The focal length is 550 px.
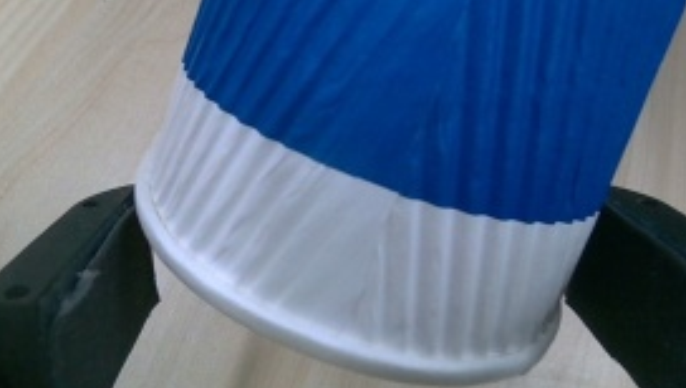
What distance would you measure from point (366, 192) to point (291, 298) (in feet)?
0.062

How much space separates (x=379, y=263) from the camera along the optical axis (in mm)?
71

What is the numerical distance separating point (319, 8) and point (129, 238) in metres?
0.050

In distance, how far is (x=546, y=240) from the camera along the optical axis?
0.253 ft

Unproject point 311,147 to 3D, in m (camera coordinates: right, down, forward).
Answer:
(-0.004, -0.006, 0.065)

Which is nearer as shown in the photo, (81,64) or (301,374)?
(301,374)

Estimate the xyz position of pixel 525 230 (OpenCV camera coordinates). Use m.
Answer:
(0.024, 0.005, 0.074)

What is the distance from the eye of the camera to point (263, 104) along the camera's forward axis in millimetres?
60

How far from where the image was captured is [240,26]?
2.37 inches

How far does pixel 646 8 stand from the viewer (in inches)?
2.63

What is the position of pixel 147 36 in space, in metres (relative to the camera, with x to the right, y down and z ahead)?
(-0.080, -0.064, 0.216)

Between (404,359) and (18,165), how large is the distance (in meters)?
0.165

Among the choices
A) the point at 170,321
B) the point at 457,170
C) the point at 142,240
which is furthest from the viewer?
the point at 170,321

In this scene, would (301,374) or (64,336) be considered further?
(301,374)

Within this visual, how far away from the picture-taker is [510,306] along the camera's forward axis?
0.079 m

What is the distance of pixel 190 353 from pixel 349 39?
141 millimetres

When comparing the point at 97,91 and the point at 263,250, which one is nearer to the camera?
the point at 263,250

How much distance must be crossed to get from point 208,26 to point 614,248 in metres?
0.064

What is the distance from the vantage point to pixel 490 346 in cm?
8.0

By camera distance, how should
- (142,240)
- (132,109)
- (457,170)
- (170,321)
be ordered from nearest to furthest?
(457,170), (142,240), (170,321), (132,109)

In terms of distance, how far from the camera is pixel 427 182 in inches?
2.63

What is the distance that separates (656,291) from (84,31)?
0.214m

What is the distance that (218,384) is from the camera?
16.7 cm
